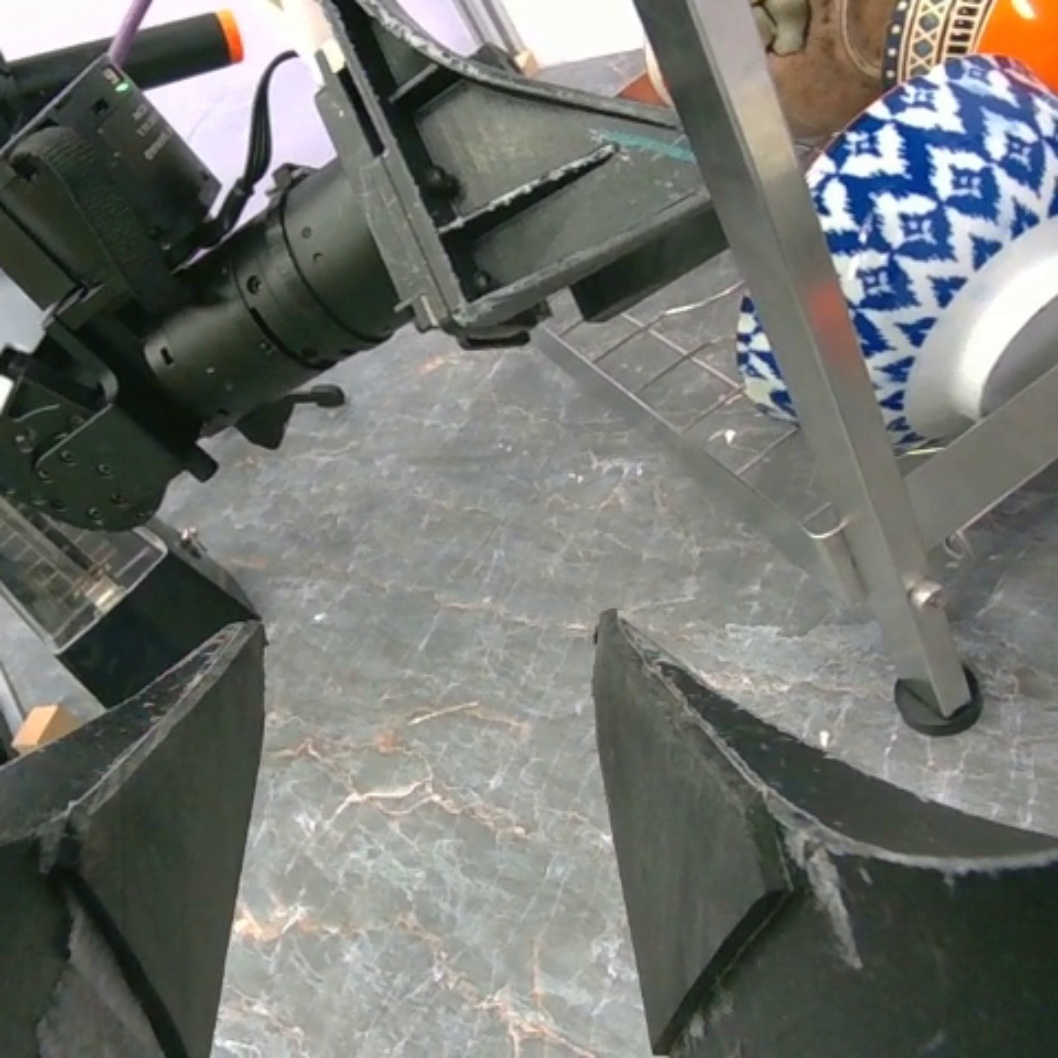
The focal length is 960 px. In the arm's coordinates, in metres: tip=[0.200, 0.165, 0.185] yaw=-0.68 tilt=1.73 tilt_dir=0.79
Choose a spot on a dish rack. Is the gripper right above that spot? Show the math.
Dish rack: pixel (860, 508)
Where the gripper would land: (785, 1041)
Offset right in the picture ~ 0.071 m
Offset up in the picture ~ 0.069 m
Picture right, in the arm's axes = (cos(yaw), sin(yaw)) = (cos(-0.68), sin(-0.68)) = (0.778, -0.629)
Picture up, in the arm's axes = (-sin(yaw), cos(yaw)) = (0.629, 0.778)
Move = offset right * picture right + offset up * picture up = 0.071 * (0.778, -0.629) + 0.069 * (0.629, 0.778) = (0.099, 0.009) m
Target = tip + move = (0.200, 0.165) + (0.099, 0.009) = (0.299, 0.174) m
Length of the move = sqrt(0.099**2 + 0.009**2) = 0.099 m
Lined up (within 0.02 m)? 0.099 >= 0.02, so no
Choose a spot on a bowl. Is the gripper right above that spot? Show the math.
Bowl: pixel (966, 181)
Where the gripper would land: (785, 1041)
Offset right in the picture ~ 0.125 m
Offset up in the picture ~ 0.127 m
Picture right, in the arm's axes = (cos(yaw), sin(yaw)) = (cos(-0.68), sin(-0.68)) = (0.778, -0.629)
Picture up, in the arm's axes = (-sin(yaw), cos(yaw)) = (0.629, 0.778)
Move = offset right * picture right + offset up * picture up = 0.125 * (0.778, -0.629) + 0.127 * (0.629, 0.778) = (0.177, 0.020) m
Target = tip + move = (0.200, 0.165) + (0.177, 0.020) = (0.377, 0.185) m
Length of the move = sqrt(0.177**2 + 0.020**2) = 0.178 m
Lined up (within 0.02 m)? 0.178 >= 0.02, so no
